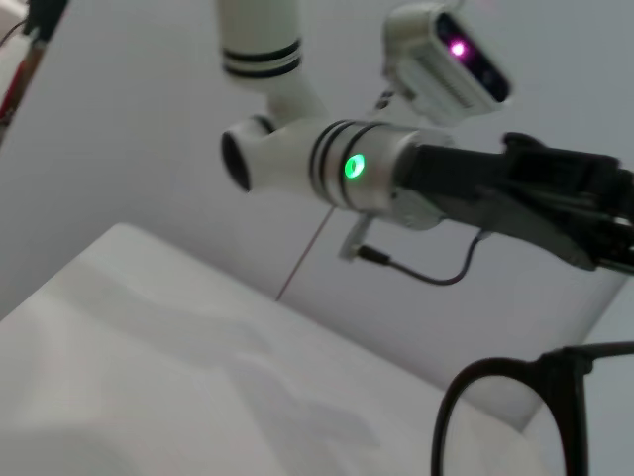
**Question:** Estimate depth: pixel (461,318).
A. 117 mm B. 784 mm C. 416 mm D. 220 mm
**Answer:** B

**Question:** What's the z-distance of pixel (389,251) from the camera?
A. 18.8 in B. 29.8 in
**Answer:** B

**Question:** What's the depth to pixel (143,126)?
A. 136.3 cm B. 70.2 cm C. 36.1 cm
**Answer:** B

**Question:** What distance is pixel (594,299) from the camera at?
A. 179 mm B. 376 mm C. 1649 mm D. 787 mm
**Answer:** D

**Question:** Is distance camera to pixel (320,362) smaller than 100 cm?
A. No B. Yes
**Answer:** B

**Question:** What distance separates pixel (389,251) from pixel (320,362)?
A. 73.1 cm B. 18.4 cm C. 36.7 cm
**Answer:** B

